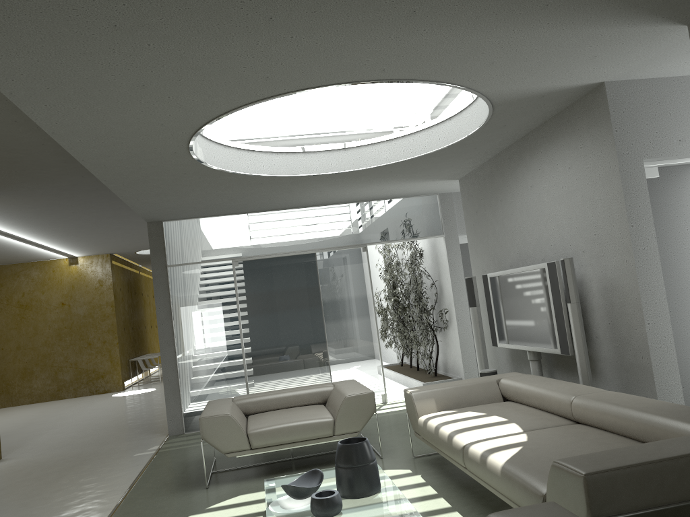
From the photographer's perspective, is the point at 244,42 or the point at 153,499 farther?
the point at 153,499

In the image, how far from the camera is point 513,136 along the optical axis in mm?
5617

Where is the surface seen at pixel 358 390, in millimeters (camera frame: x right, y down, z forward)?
(121, 1154, 5236)

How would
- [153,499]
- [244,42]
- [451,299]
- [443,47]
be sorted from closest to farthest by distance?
[244,42] → [443,47] → [153,499] → [451,299]

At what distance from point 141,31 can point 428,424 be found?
3.15m

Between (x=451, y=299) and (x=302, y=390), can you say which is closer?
(x=302, y=390)

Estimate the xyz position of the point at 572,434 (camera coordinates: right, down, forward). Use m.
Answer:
(1.30, 1.01, 3.42)

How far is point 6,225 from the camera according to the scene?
961 cm

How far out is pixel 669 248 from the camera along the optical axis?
14.7 feet

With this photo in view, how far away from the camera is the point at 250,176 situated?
19.2 feet

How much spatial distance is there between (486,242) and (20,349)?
11783mm

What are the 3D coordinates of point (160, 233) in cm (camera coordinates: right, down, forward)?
(-237, -32, 765)

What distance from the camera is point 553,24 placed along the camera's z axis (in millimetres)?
3268

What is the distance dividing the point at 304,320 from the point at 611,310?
4.12 metres

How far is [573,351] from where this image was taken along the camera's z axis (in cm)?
520

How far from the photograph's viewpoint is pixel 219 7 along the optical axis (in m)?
2.65

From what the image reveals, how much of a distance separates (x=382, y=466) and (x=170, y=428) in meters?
3.63

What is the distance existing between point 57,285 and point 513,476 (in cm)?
1357

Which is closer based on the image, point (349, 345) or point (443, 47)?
point (443, 47)

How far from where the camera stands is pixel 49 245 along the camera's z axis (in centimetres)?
1211

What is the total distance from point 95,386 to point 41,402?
1.22 m

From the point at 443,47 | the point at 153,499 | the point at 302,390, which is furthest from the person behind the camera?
the point at 302,390

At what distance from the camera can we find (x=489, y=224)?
6.67 m
